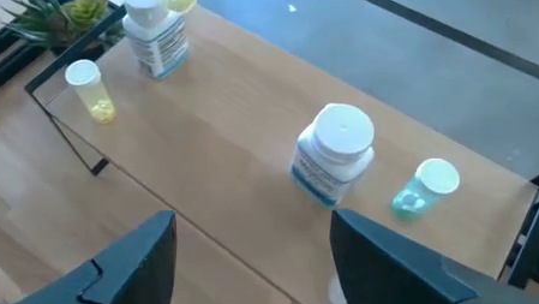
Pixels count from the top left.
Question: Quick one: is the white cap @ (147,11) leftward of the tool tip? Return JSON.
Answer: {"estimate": true}

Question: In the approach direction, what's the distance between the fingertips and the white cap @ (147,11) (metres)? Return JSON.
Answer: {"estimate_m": 0.246}

